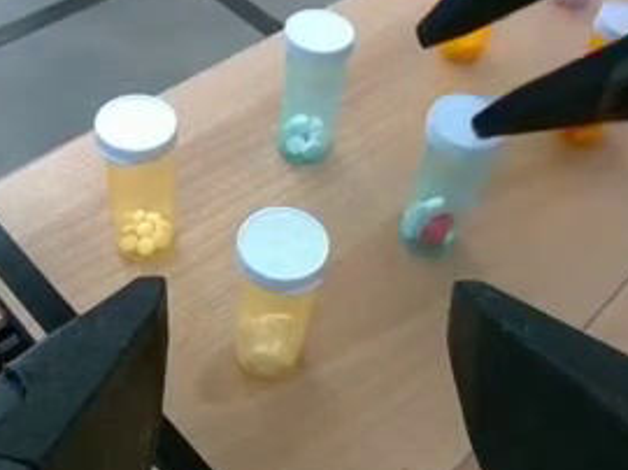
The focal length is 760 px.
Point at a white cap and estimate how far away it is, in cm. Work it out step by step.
Position in the image: (282, 236)
Edge pixels: (238, 251), (329, 251)
Apparent size = 329 - 238 = 91 px
Actual size ≈ 2.6 cm
Depth = focal length · actual size / apparent size = 760 · 2.6 / 91 = 21.7 cm
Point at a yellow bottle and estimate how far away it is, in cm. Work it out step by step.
Position in the image: (133, 122)
Edge pixels: (108, 177), (173, 177)
Apparent size = 173 - 108 = 65 px
Actual size ≈ 2.2 cm
Depth = focal length · actual size / apparent size = 760 · 2.2 / 65 = 25.7 cm
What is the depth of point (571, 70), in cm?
24.2
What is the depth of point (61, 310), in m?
0.228
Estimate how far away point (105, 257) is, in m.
0.283
